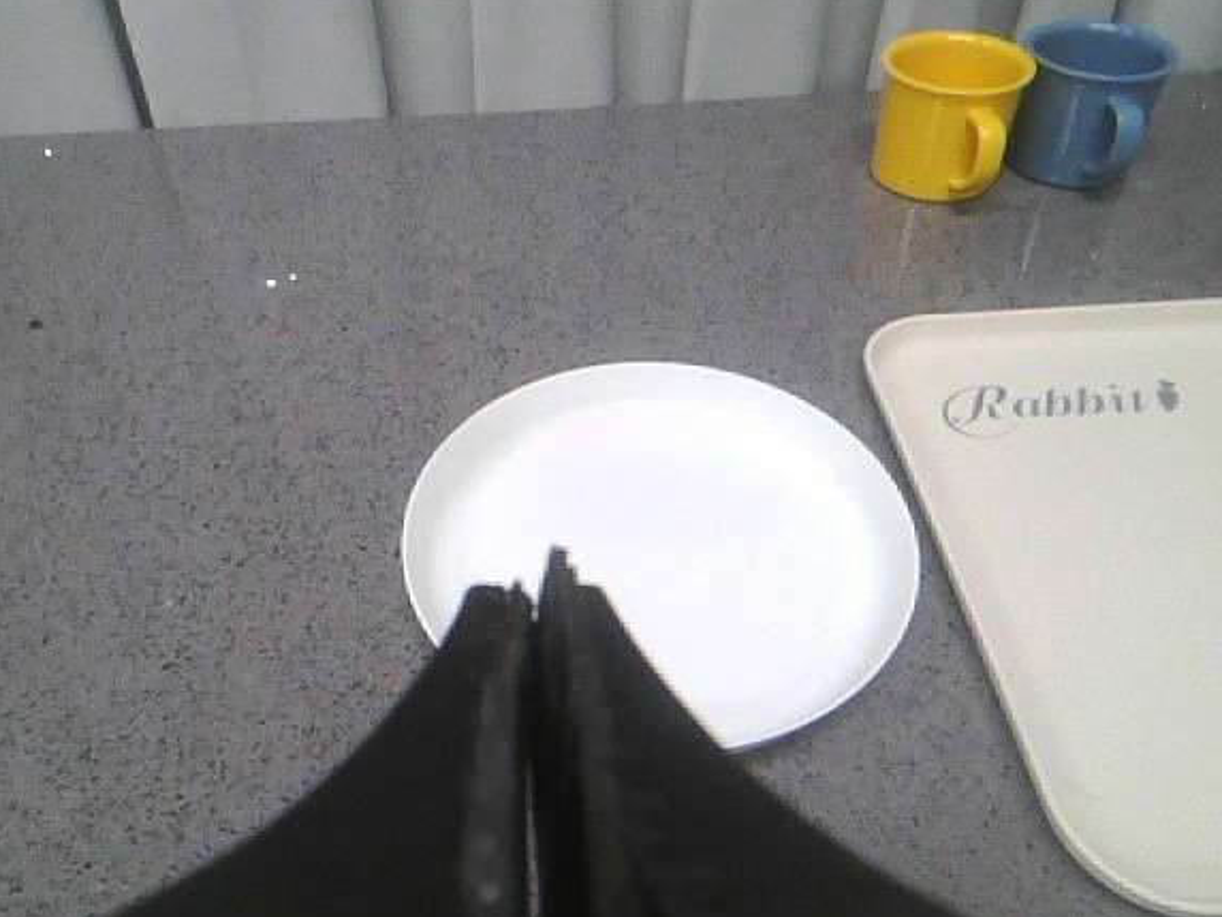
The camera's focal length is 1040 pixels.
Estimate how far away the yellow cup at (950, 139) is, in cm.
57.8
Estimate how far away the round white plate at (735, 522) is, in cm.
38.6
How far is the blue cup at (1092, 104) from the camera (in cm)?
57.3
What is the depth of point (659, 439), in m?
0.44
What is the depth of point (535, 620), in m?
0.12
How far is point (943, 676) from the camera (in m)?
0.35
